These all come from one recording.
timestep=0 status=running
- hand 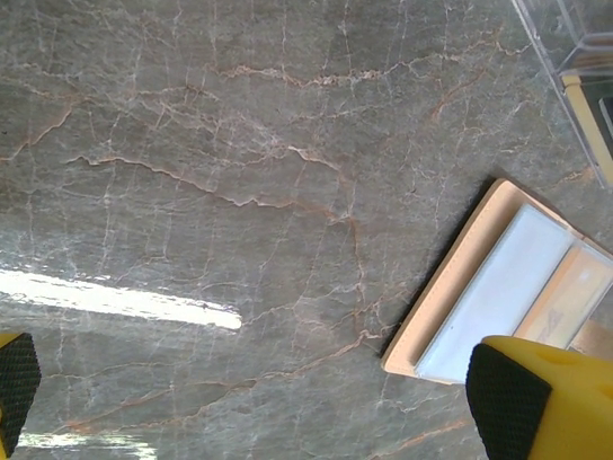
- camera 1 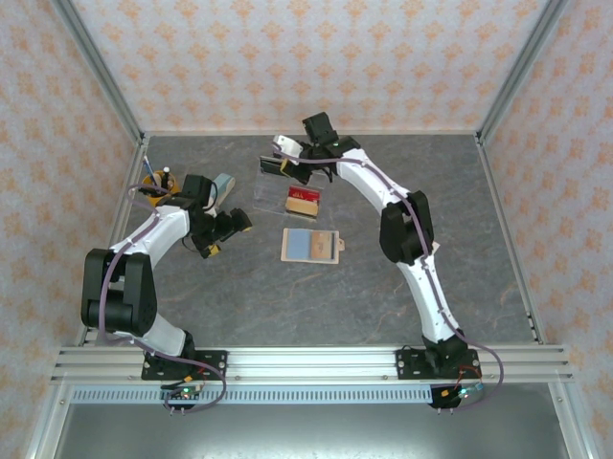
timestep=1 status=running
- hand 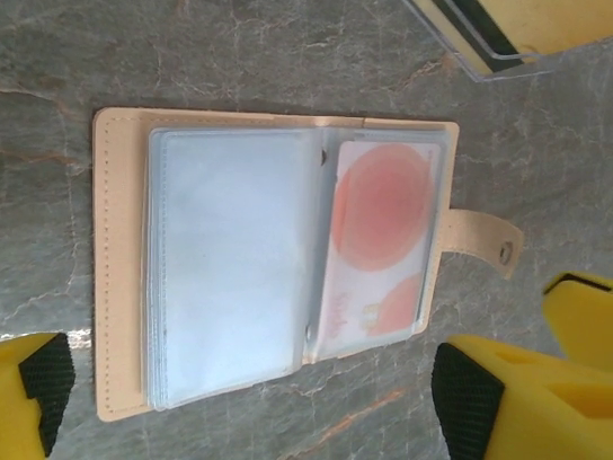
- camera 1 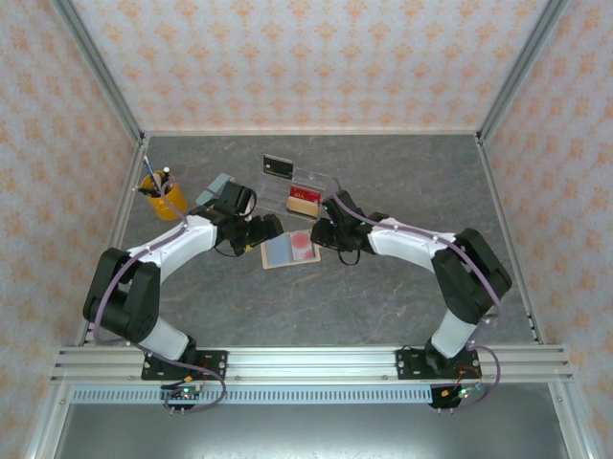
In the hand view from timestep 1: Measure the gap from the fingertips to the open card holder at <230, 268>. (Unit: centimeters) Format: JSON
{"value_cm": 6.2}
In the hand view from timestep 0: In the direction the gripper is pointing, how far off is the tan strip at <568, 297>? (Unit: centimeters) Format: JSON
{"value_cm": 13.2}
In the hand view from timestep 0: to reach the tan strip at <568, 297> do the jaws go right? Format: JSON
{"value": true}
